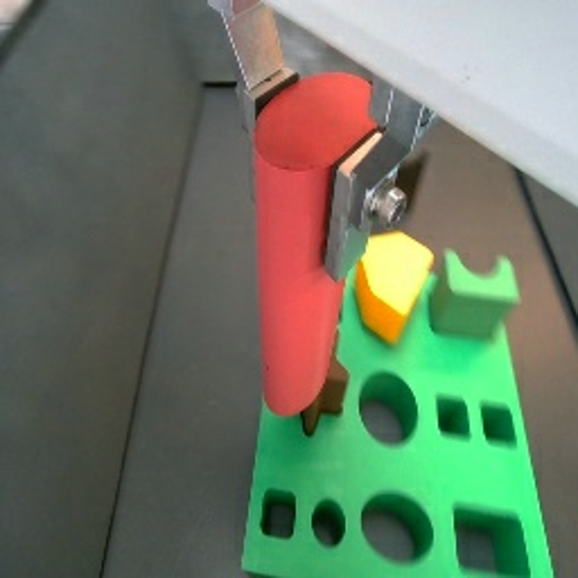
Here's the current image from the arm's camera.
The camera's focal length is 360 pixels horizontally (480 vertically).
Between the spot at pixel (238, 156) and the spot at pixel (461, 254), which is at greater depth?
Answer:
Of the spot at pixel (238, 156) and the spot at pixel (461, 254), the more remote from the camera is the spot at pixel (238, 156).
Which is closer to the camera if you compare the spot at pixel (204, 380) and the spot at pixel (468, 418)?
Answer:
Of the two, the spot at pixel (204, 380) and the spot at pixel (468, 418), the one nearest the camera is the spot at pixel (468, 418).
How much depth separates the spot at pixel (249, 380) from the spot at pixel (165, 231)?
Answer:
The front-to-back separation from the spot at pixel (249, 380) back to the spot at pixel (165, 231) is 8.2 cm.
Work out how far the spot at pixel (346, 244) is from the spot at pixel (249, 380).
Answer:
The spot at pixel (249, 380) lies at a distance from the spot at pixel (346, 244) of about 26.9 cm.
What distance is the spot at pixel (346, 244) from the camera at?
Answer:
The scene depth at the spot at pixel (346, 244) is 13.4 cm.
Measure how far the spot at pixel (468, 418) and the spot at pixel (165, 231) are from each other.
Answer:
The 3D distance between the spot at pixel (468, 418) and the spot at pixel (165, 231) comes to 38.1 cm.
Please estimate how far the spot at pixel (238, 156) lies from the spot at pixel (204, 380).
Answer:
The direct distance between the spot at pixel (238, 156) and the spot at pixel (204, 380) works out to 27.9 cm.
